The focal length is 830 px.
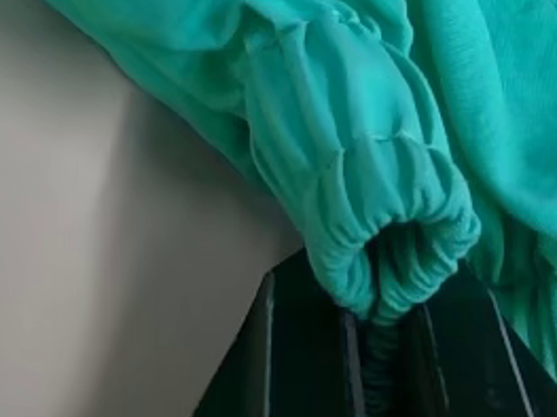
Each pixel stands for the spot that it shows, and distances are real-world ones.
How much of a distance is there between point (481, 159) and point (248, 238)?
2.9cm

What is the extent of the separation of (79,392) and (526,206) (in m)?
0.053

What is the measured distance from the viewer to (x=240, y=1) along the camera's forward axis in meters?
0.082

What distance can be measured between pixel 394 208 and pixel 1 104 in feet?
0.152

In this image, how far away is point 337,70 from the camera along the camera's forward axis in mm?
76

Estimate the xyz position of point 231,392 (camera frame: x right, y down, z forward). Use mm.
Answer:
(-4, 15, 67)

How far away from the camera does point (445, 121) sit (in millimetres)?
98

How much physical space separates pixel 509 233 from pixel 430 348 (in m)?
0.033

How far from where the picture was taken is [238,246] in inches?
3.83

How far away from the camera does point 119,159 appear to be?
0.310 ft

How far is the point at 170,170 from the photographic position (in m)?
0.097

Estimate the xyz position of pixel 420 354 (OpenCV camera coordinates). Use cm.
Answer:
(1.2, 1.2, 6.9)

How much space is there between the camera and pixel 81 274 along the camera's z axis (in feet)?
0.295

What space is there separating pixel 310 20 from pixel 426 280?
0.091 ft

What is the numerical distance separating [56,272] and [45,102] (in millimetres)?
19

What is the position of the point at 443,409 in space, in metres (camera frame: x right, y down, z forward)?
(0.013, 0.016, 0.065)

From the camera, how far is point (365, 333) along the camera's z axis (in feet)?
0.249

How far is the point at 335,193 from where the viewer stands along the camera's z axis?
0.233ft
